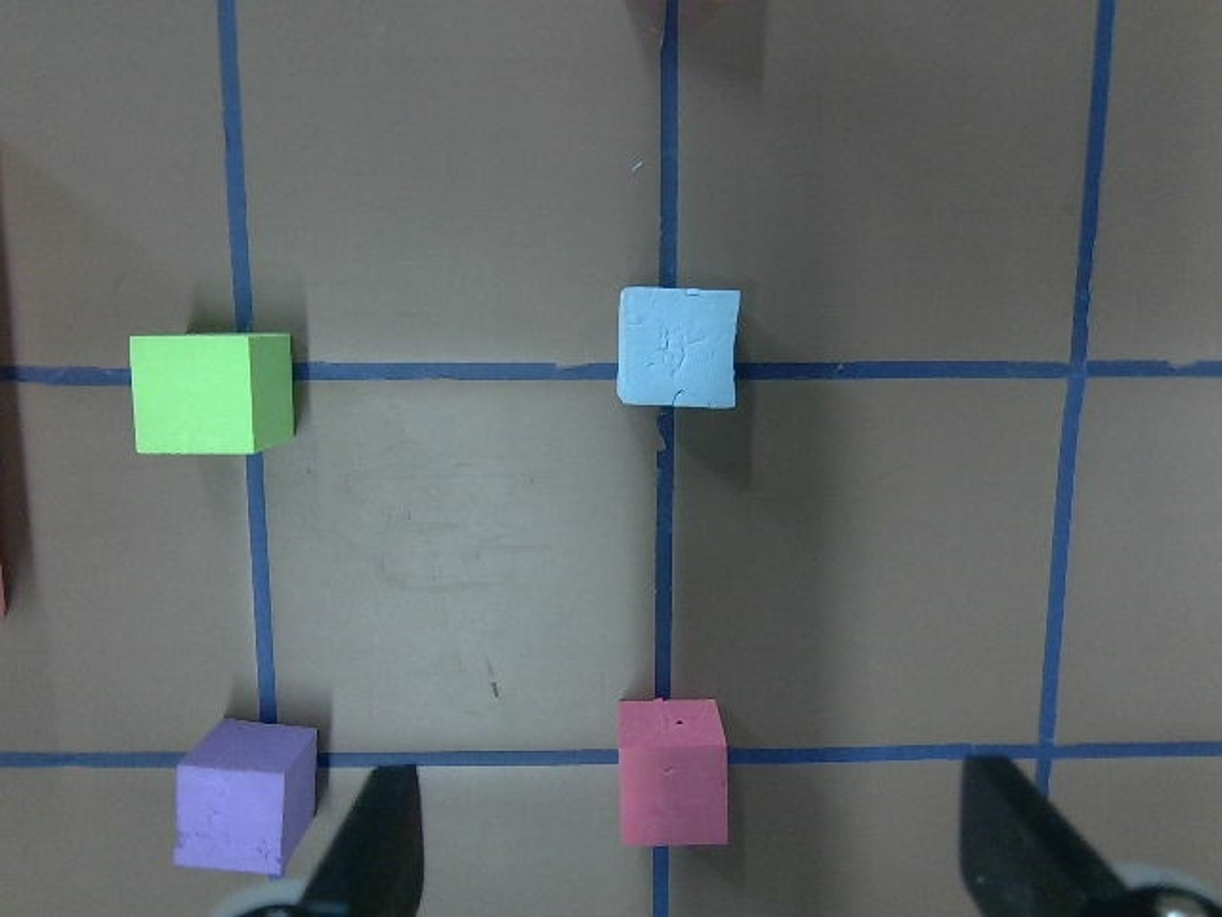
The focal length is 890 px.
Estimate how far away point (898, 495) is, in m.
0.525
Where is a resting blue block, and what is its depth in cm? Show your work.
Location: (676, 333)
Edges: (674, 406), (680, 289)
Apparent size = sqrt((680 - 674)^2 + (406 - 289)^2) = 117 px
Actual size ≈ 5.9 cm
Distance = focal length * actual size / apparent size = 890 * 5.9 / 117 = 44.9 cm
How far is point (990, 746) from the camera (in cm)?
55.0
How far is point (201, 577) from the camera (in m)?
0.525
